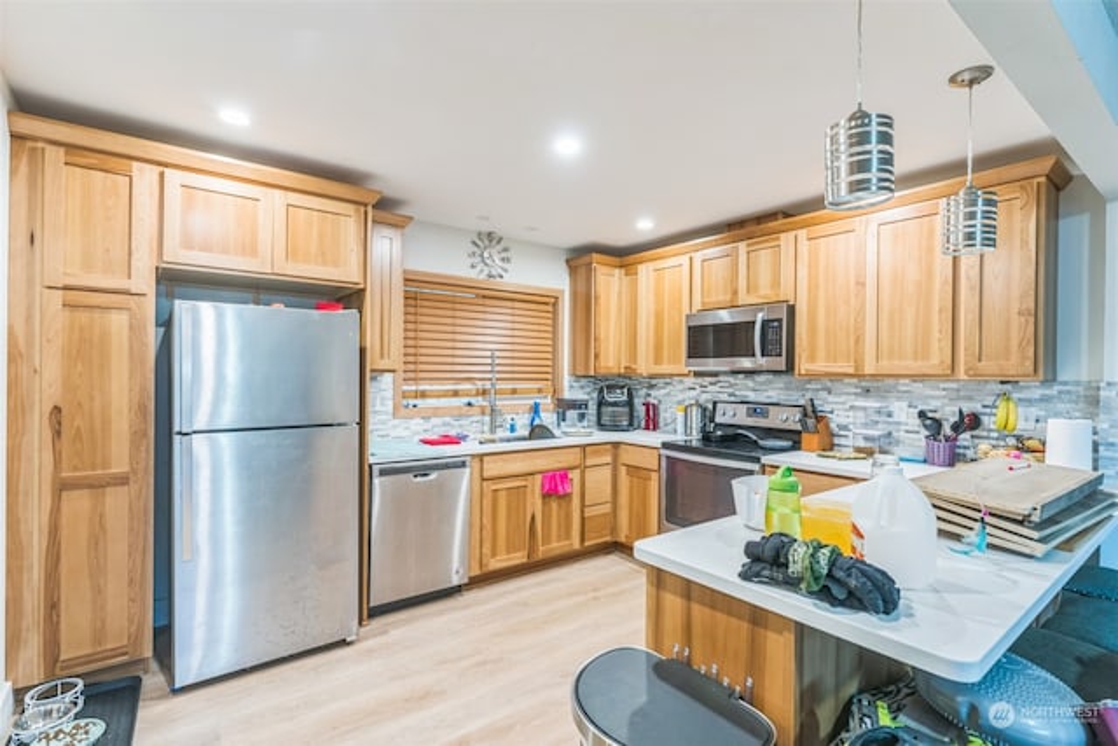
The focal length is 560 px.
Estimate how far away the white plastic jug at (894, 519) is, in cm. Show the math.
Endpoints: (897, 464), (898, 586)
Real span: about 25.6 cm
Span in the image = sqrt((898 - 897)^2 + (586 - 464)^2) = 122 px
Distance from the camera = focal length * real span / span in the image = 560 * 25.6 / 122 = 117.5 cm
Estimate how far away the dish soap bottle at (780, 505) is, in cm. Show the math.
Endpoints: (783, 465), (783, 533)
Real span: about 16.5 cm
Span in the image = 533 - 465 = 68 px
Distance from the camera = focal length * real span / span in the image = 560 * 16.5 / 68 = 135.9 cm
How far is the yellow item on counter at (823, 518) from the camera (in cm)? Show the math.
Endpoints: (839, 490), (840, 550)
Real span: about 14.6 cm
Span in the image = sqrt((840 - 839)^2 + (550 - 490)^2) = 60 px
Distance from the camera = focal length * real span / span in the image = 560 * 14.6 / 60 = 136.3 cm
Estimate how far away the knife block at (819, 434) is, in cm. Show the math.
Endpoints: (818, 414), (818, 452)
Real span: about 23.1 cm
Span in the image = 452 - 414 = 38 px
Distance from the camera = focal length * real span / span in the image = 560 * 23.1 / 38 = 340.4 cm
